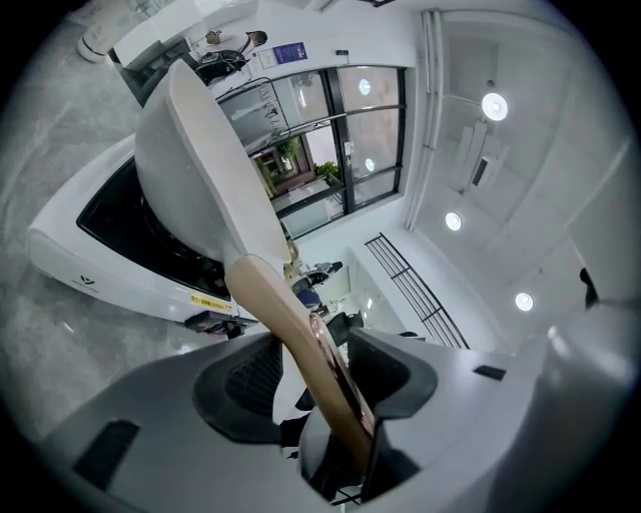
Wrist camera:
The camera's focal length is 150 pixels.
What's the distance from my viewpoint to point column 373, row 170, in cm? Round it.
It's roughly 314 cm from the lens.
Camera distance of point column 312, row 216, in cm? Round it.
Around 353 cm.
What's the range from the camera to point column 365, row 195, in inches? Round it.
Roughly 143 in.
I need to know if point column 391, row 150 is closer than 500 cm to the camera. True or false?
True.
